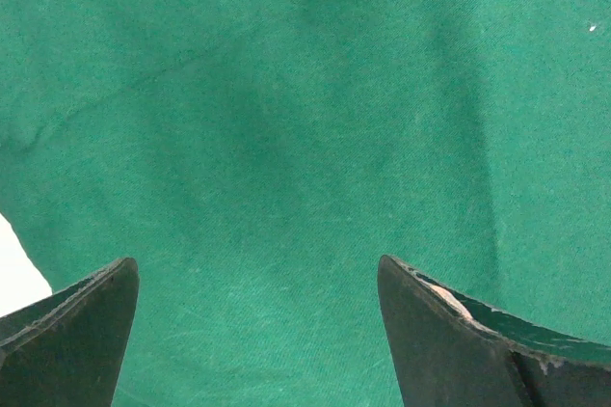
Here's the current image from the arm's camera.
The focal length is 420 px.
<question>Along the approach direction, how far must the gripper still advance to reach the cloth at (250, 134)?</question>
<answer>About 9 centimetres.</answer>
